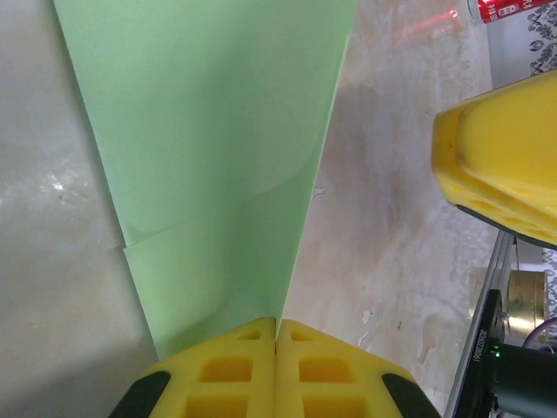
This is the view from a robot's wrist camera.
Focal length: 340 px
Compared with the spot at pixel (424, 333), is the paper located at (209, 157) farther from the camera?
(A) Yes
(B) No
(B) No
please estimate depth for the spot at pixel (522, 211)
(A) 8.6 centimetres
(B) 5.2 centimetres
(A) 8.6 centimetres
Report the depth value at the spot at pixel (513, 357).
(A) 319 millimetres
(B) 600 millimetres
(A) 319 millimetres
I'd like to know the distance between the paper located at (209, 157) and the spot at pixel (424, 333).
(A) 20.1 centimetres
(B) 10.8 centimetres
(A) 20.1 centimetres
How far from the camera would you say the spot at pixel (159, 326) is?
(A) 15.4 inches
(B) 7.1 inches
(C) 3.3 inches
(C) 3.3 inches
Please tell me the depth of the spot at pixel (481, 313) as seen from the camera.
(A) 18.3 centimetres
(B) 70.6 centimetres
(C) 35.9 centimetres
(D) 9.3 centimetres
(C) 35.9 centimetres
